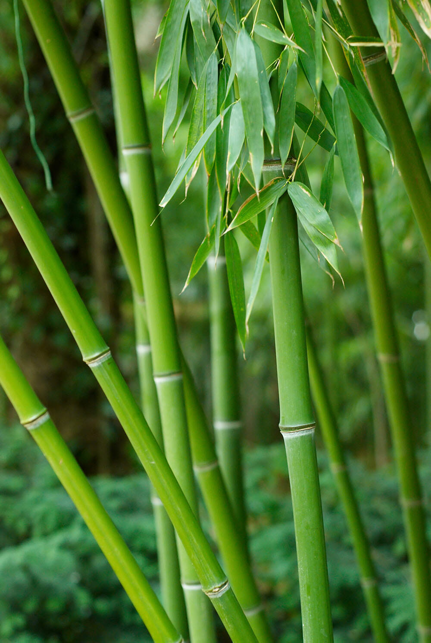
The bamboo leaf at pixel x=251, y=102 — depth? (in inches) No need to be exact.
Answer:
30 inches
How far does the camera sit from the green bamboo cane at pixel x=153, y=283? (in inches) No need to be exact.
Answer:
38 inches
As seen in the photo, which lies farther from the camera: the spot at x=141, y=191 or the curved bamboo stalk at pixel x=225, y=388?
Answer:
the curved bamboo stalk at pixel x=225, y=388
